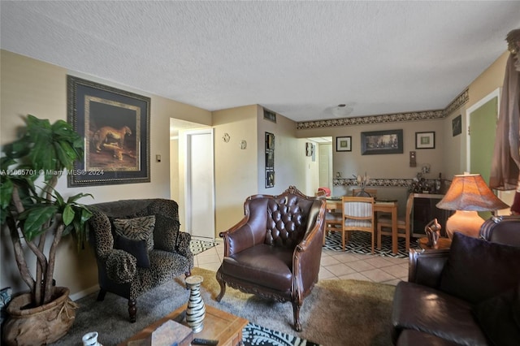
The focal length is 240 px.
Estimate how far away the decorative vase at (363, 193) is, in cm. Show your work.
Edges: (355, 193), (371, 194)
Real span ≈ 28.5 cm
Span in the image = √((371 − 355)² + (194 − 193)²) = 16 px
Distance from the camera = focal length × real span ÷ span in the image = 240 × 28.5 ÷ 16 = 427.5 cm
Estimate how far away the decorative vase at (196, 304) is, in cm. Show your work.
Edges: (194, 275), (195, 333)
Real span ≈ 34.5 cm
Span in the image = √((195 − 194)² + (333 − 275)²) = 58 px
Distance from the camera = focal length × real span ÷ span in the image = 240 × 34.5 ÷ 58 = 142.8 cm
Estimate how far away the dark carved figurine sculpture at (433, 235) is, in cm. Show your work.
Edges: (435, 218), (432, 248)
Real span ≈ 26.7 cm
Span in the image = √((435 − 432)² + (248 − 218)²) = 30 px
Distance from the camera = focal length × real span ÷ span in the image = 240 × 26.7 ÷ 30 = 213.6 cm
